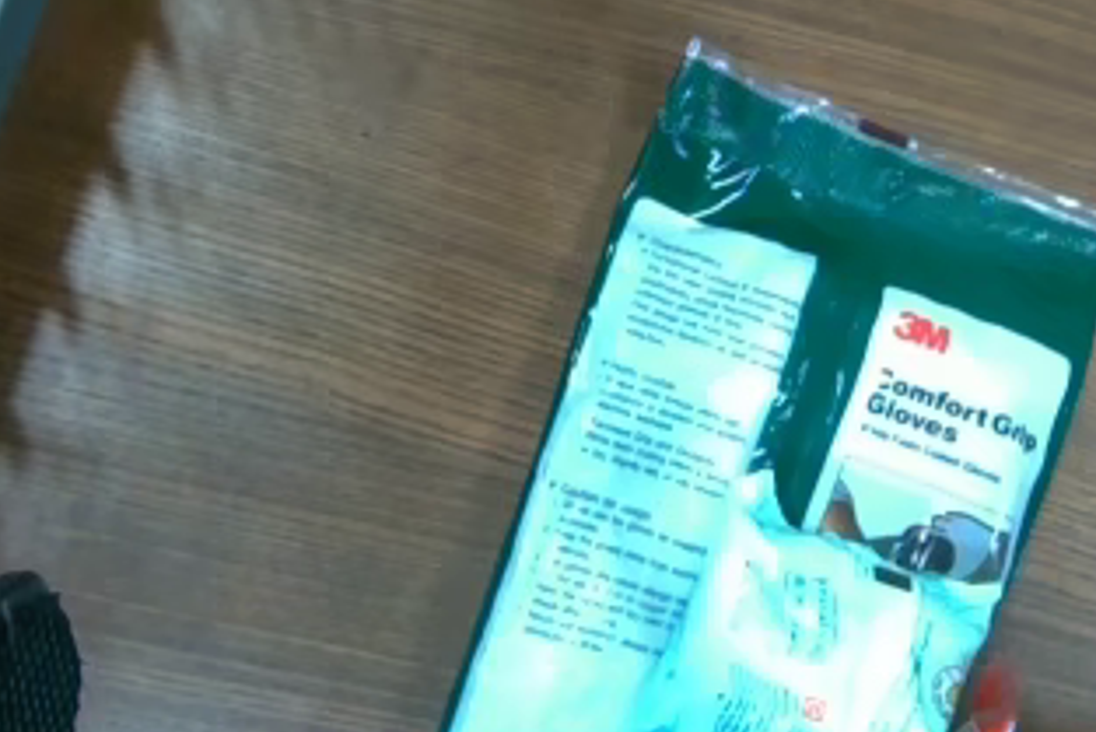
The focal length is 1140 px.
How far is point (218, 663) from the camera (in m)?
0.286
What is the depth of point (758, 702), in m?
0.263
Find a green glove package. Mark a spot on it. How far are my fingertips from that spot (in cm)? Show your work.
Where the fingertips would meet: at (658, 635), depth ≈ 9.5 cm
Green glove package: at (831, 341), depth ≈ 30.1 cm
Forward = object depth - fingertip depth = 30.1 - 9.5 = 20.6 cm
Right of the fingertips ≈ 4.4 cm
Down from the fingertips ≈ -0.5 cm
Distance = √(forward² + right² + down²) = √(20.6² + 4.4² + (-0.5)²) = 21.1 cm
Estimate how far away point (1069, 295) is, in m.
0.322
